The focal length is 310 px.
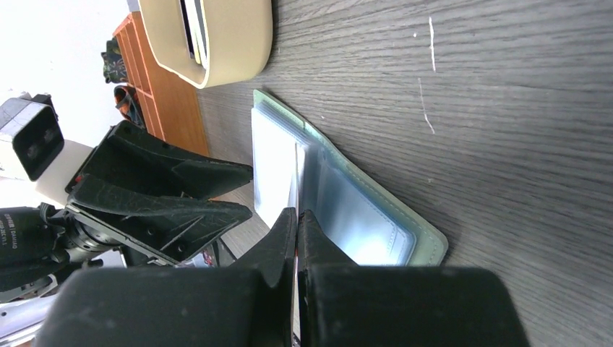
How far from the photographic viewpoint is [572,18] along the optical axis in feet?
0.235

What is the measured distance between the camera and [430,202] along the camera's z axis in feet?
0.401

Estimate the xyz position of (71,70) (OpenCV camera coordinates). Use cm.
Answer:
(-49.7, -23.0, 66.5)

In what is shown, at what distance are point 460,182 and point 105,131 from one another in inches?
32.11

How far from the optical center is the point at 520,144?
0.291 feet

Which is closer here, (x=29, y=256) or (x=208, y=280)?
(x=208, y=280)

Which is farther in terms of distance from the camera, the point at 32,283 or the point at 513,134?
the point at 32,283

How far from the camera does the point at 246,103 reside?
0.250 metres

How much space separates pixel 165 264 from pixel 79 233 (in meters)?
0.087

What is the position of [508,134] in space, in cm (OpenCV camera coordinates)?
(6.0, -1.3, 9.1)

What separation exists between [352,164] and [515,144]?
0.075 m

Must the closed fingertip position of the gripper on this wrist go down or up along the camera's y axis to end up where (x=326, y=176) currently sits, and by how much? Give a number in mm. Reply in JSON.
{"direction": "up", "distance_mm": 19}

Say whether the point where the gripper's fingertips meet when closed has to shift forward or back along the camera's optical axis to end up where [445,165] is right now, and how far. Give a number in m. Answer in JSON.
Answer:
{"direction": "back", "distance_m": 0.038}

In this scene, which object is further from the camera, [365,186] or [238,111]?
[238,111]

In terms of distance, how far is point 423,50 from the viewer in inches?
4.16

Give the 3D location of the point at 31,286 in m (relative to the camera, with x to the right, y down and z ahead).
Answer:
(-0.254, 0.102, 0.290)

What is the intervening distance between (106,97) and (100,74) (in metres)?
0.052

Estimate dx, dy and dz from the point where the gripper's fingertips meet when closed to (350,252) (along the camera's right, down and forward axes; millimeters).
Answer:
(28, 22, 15)

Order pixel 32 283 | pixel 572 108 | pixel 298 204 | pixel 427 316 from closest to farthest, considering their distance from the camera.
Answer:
1. pixel 427 316
2. pixel 572 108
3. pixel 298 204
4. pixel 32 283

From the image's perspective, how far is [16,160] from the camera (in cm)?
19.8

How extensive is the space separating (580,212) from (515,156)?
0.82 inches

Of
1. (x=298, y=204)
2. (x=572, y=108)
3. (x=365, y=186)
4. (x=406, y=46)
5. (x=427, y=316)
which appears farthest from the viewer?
(x=298, y=204)

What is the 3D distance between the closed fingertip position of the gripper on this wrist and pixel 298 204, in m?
0.041

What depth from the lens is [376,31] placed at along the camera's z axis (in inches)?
4.74

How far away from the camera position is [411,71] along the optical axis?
0.369 ft

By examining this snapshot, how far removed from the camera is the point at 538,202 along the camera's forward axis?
0.292ft

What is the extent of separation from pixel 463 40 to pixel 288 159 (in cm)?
12.0
